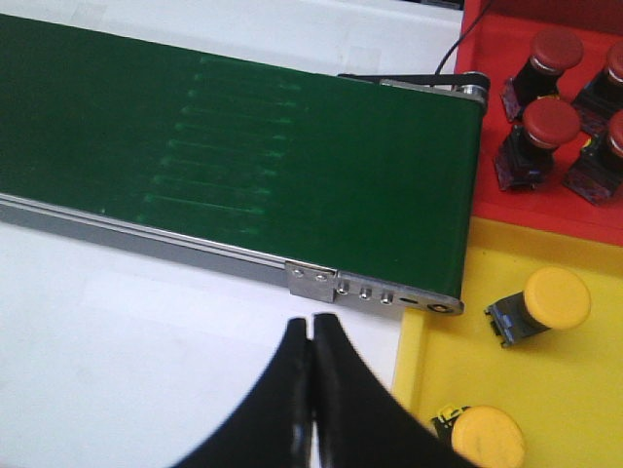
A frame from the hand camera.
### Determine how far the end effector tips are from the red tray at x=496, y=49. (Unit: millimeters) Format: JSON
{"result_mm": 432}

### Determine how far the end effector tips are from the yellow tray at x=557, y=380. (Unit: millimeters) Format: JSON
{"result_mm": 290}

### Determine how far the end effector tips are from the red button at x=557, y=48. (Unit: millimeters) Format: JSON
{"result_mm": 344}

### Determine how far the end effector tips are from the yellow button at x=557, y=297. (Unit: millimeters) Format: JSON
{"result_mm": 220}

